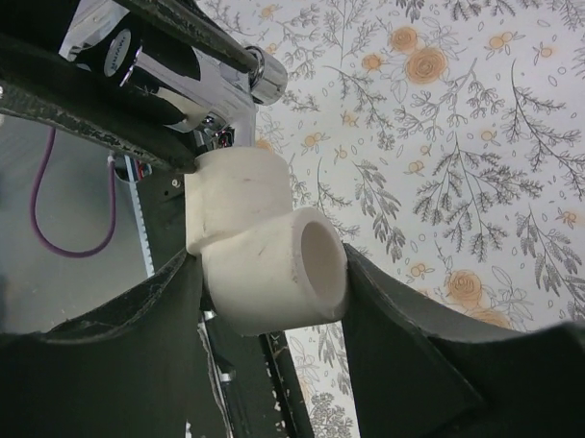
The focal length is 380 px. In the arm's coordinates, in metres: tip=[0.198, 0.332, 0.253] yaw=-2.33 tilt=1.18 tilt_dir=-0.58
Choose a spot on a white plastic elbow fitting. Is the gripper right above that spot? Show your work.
White plastic elbow fitting: at (264, 247)
Where the gripper would land: (270, 253)
Error right in the picture ≈ 0.016 m
Error up in the picture ≈ -0.005 m
Picture right, in the arm's axes = (cos(yaw), sin(yaw)) = (cos(-2.33), sin(-2.33)) = (-0.688, -0.725)
Picture up, in the arm's axes = (-sin(yaw), cos(yaw)) = (0.725, -0.688)
Move = error right × picture right + error up × picture up = 0.016 × (-0.688, -0.725) + (-0.005) × (0.725, -0.688) = (-0.015, -0.008) m
Goal = tip + move = (0.198, 0.332) + (-0.015, -0.008) = (0.183, 0.324) m
Length of the move = √((-0.015)² + (-0.008)²) = 0.017 m
Lined up (within 0.02 m)? 0.017 < 0.02, so yes
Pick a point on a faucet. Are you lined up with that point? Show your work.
Faucet: at (186, 73)
Where the gripper would land: (270, 253)
Error right in the picture ≈ -0.002 m
Error up in the picture ≈ 0.047 m
Picture right, in the arm's axes = (cos(yaw), sin(yaw)) = (cos(-2.33), sin(-2.33)) = (-0.688, -0.725)
Picture up, in the arm's axes = (-sin(yaw), cos(yaw)) = (0.725, -0.688)
Move = error right × picture right + error up × picture up = -0.002 × (-0.688, -0.725) + 0.047 × (0.725, -0.688) = (0.035, -0.031) m
Goal = tip + move = (0.198, 0.332) + (0.035, -0.031) = (0.233, 0.301) m
Length of the move = √(0.035² + (-0.031)²) = 0.047 m
Lined up (within 0.02 m)? 0.047 ≥ 0.02, so no
